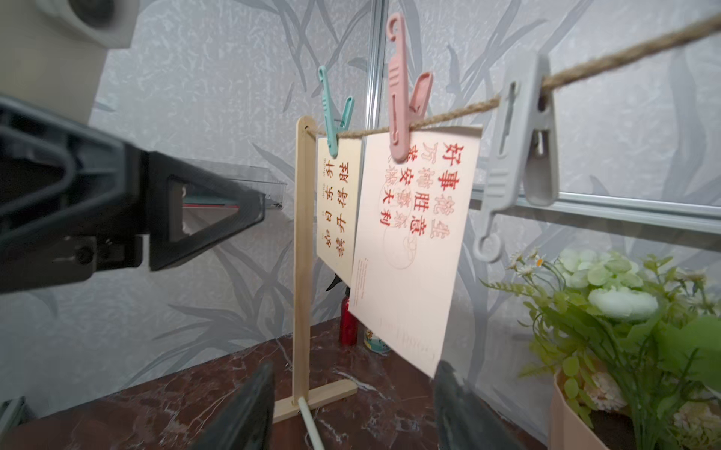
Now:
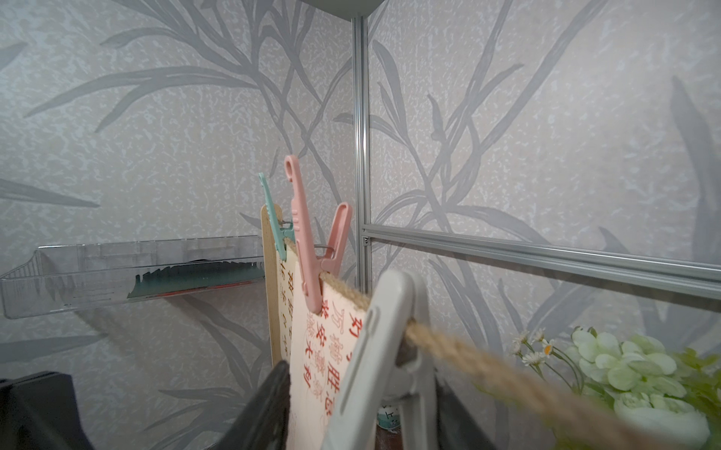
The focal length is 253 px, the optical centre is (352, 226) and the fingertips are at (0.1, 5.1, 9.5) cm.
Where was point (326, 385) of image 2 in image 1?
[412, 211]
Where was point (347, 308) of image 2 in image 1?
[442, 140]
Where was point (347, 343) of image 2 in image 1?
[439, 168]
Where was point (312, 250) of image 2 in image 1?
[404, 102]
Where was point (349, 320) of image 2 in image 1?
[443, 149]
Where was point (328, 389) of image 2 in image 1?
[415, 213]
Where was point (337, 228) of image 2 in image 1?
[417, 97]
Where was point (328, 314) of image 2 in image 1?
[417, 155]
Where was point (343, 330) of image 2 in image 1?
[435, 160]
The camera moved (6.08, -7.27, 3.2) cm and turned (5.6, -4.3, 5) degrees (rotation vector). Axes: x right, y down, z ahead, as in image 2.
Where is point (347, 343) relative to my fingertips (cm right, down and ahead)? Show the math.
In image 1: (439, 168)
Lens distortion: small
Corrected for the turn = (439, 168) rotated by (-5.6, 4.3, -5) degrees = (454, 184)
Parallax in y = 184 - 343 = -159 px
Pixels from centre = 184 - 226 = -42 px
Depth = (focal length * move down - pixels from centre * move ahead) / parallax = (253 * (-7.27) - (-42) * 3.2) / (-159) = (-1839.31 - (-134.4)) / (-159) = -1704.91 / (-159) = 10.7 cm
Right of the camera: about -0.2 cm
Down from the camera: about 4.7 cm
From the fingertips = (right, down, depth) - fingertips = (-0.2, 4.7, 10.7) - (0.1, 5.1, 9.5) = (-0.3, -0.4, 1.2) cm
Between the fingers? maybe
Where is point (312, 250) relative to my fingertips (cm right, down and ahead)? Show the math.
In image 1: (404, 102)
Lens distortion: small, but non-square pixels can throw off triangulation
Depth: about 13.2 cm
Right of the camera = (x - centre x) * depth / focal length = (312 - 352) * 13.2 / 253 = -2.1 cm
Down from the camera = (y - centre y) * depth / focal length = (250 - 226) * 13.2 / 253 = 1.3 cm
From the fingertips = (right, down, depth) - fingertips = (-2.1, 1.3, 13.2) - (0.1, 5.1, 9.5) = (-2.2, -3.8, 3.7) cm
Between the fingers? no
